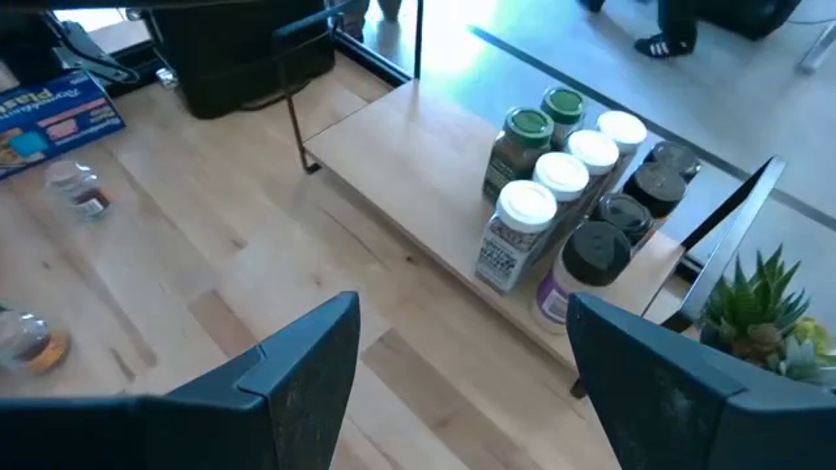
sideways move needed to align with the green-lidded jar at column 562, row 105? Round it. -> right: 0.12 m
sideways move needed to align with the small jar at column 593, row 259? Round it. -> right: 0.11 m
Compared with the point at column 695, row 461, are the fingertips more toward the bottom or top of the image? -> top
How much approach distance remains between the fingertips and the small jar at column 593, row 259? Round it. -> 0.18 m
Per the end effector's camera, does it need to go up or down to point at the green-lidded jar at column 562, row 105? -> up
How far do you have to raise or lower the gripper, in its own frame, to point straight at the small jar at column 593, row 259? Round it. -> down: 0.06 m
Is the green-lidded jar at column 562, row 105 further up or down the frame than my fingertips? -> up
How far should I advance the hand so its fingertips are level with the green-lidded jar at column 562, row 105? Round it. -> 0.33 m
